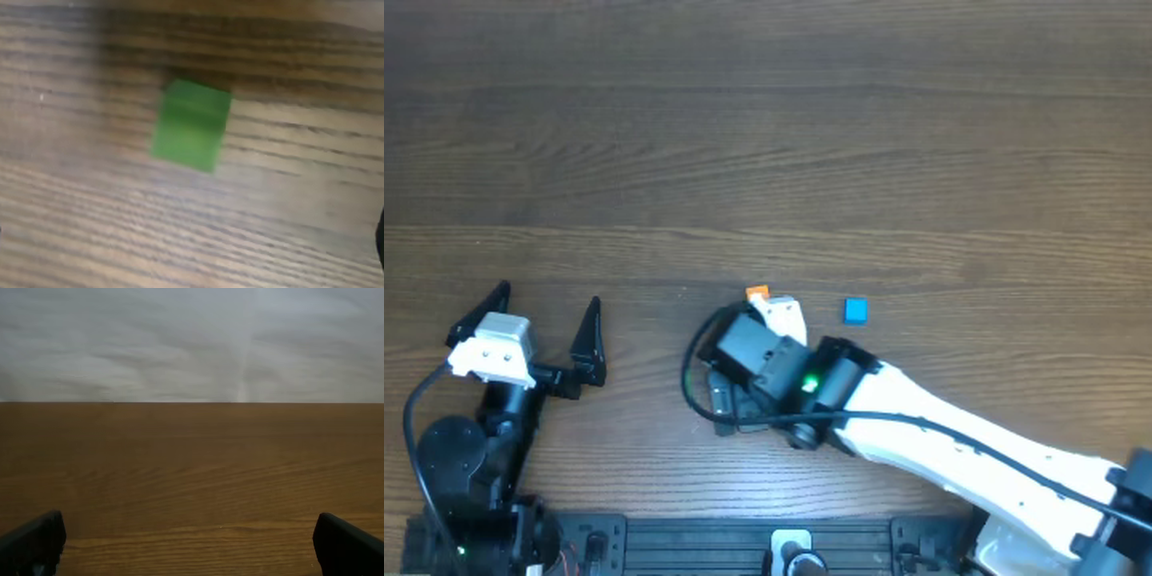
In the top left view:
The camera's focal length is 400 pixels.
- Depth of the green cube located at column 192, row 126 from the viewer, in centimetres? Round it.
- 15 cm.
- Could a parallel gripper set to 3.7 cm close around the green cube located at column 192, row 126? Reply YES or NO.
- YES.
